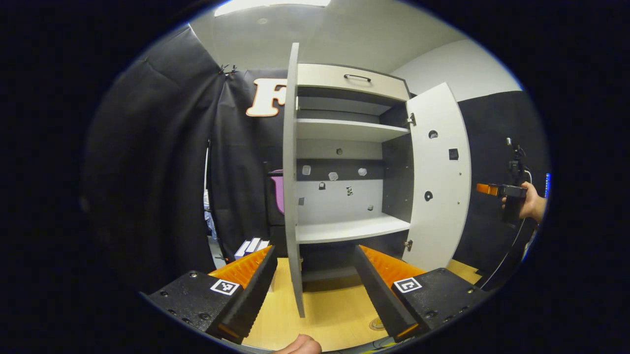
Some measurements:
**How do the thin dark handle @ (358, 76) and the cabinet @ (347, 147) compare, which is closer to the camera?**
That would be the thin dark handle.

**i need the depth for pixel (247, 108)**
About 29.2 inches.

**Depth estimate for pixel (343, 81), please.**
It's about 18.9 inches away.

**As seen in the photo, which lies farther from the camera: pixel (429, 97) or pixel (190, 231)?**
Pixel (190, 231), by depth.

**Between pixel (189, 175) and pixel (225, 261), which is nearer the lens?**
Pixel (189, 175).

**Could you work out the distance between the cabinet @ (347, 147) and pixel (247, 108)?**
Around 23.6 inches, point to point.

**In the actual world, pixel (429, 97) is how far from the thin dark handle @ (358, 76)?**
~11.4 inches

